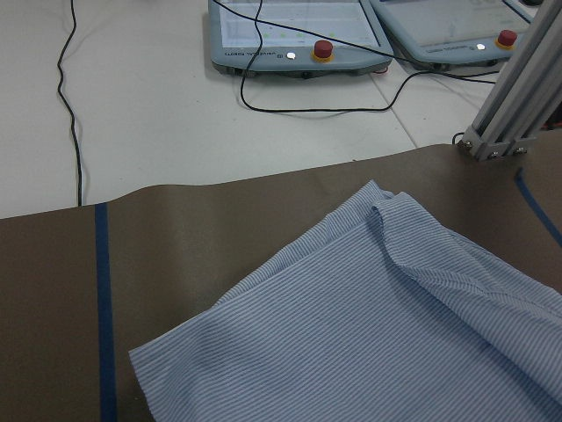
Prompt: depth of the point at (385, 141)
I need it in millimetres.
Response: 586mm

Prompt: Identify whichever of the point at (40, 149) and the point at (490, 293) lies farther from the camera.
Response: the point at (40, 149)

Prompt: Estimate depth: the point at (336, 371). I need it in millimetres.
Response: 284mm

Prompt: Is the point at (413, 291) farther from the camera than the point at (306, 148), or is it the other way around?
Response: the point at (306, 148)

